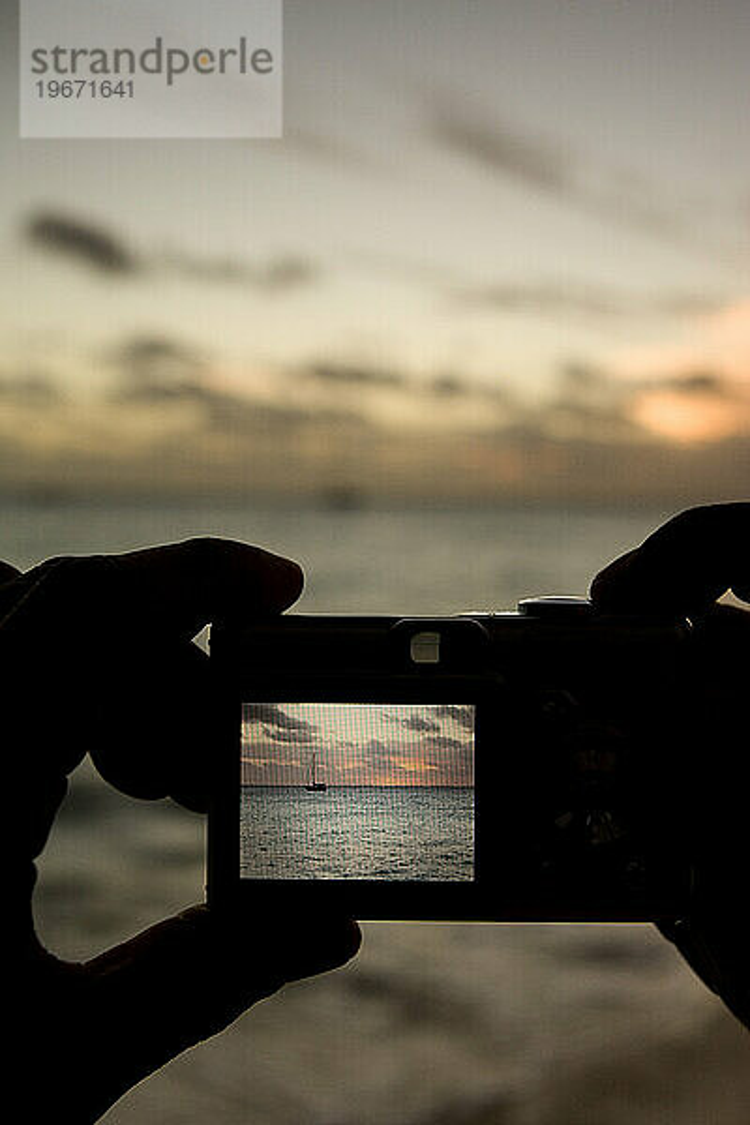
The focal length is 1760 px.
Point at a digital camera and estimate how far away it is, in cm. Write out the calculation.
Position in the image: (452, 764)
Edges: (216, 767), (681, 767)
Apparent span = 681 - 216 = 465 px
True span: about 9.4 cm
Distance from the camera = focal length * true span / apparent span = 1760 * 9.4 / 465 = 35.6 cm
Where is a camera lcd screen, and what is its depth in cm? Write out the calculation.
Position in the image: (357, 792)
Edges: (240, 790), (473, 792)
Apparent span = sqrt((473 - 240)^2 + (792 - 790)^2) = 233 px
True span: about 4.7 cm
Distance from the camera = focal length * true span / apparent span = 1760 * 4.7 / 233 = 35.5 cm
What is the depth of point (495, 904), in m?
0.355
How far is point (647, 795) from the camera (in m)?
0.356
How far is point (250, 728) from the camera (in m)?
0.351
